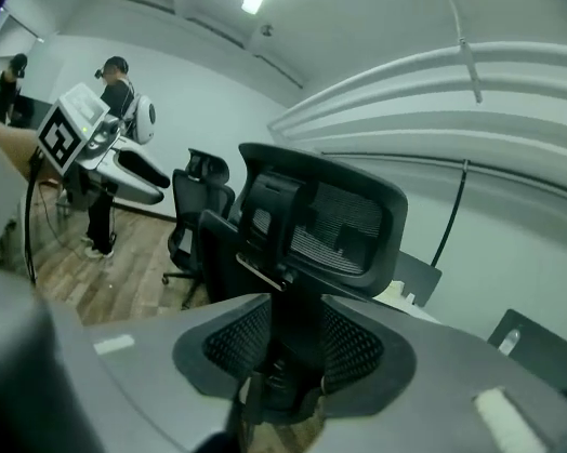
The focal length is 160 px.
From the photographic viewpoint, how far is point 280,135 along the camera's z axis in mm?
2548

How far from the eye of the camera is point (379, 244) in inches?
8.37

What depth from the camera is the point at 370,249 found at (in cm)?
22.1

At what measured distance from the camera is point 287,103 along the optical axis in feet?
7.940

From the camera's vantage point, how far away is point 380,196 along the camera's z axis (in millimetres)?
165

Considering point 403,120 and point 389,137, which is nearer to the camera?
point 403,120

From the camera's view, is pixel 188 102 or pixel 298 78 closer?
pixel 188 102

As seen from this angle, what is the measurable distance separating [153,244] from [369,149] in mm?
2592

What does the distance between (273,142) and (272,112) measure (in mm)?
501

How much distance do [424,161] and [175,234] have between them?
198.2 cm

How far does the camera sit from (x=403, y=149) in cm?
107.2

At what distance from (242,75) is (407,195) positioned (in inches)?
110.62

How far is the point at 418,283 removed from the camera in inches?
27.97

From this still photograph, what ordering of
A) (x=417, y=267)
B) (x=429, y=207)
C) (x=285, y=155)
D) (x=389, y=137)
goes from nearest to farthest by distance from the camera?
(x=285, y=155) < (x=417, y=267) < (x=429, y=207) < (x=389, y=137)

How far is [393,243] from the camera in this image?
0.671 ft

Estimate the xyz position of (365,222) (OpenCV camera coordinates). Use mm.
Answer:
(116, -6, 215)

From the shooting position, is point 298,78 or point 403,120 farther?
point 298,78

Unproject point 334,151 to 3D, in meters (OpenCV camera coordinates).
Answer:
(0.636, -0.939, 1.866)

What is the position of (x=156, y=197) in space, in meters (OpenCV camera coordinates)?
(-0.179, -0.039, 0.199)

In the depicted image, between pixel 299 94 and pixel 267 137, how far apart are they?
1.085 metres

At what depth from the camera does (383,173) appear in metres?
1.302

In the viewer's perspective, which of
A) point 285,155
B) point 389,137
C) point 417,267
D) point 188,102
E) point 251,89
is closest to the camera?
point 285,155

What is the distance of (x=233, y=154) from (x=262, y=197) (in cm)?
246.9
